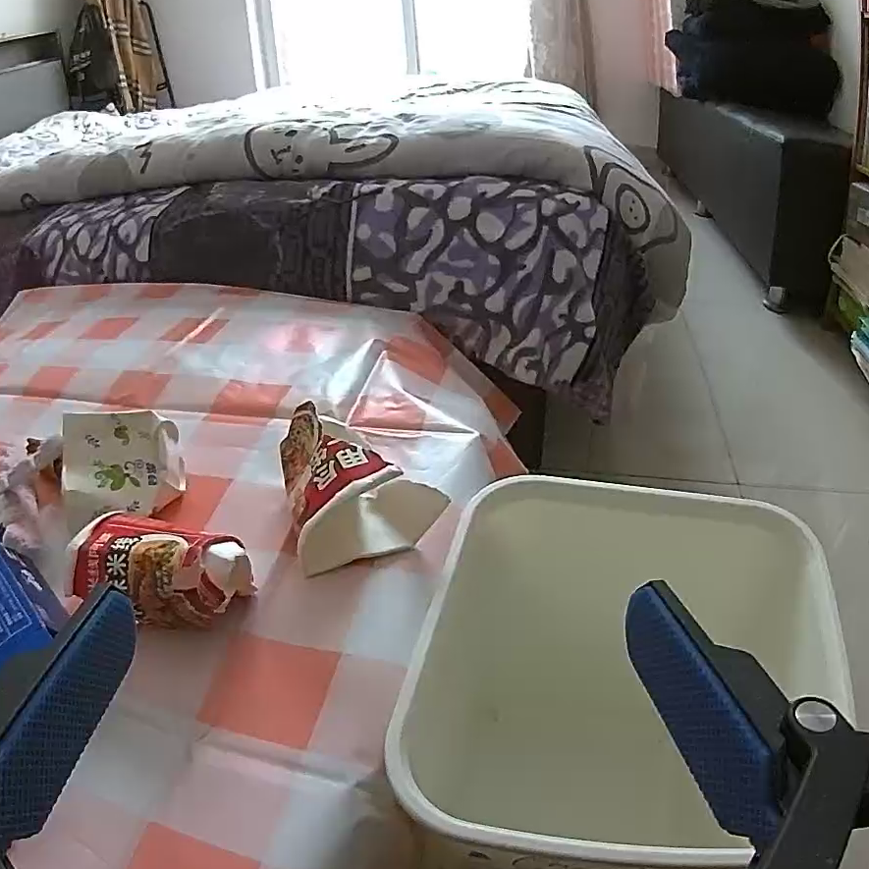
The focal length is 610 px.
Q: The white bin at 533,758 is the target. Which way does the ripped wrapper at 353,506 have to move in the image to reach it, right or left?
A) left B) right
A: B
Q: Does the ripped wrapper have a width larger than 11 centimetres?
A) No B) Yes
A: A
Q: Relative to the photo, should the ripped wrapper be pushed down or up so it arrives at the white bin at 533,758?
A) down B) up
A: A
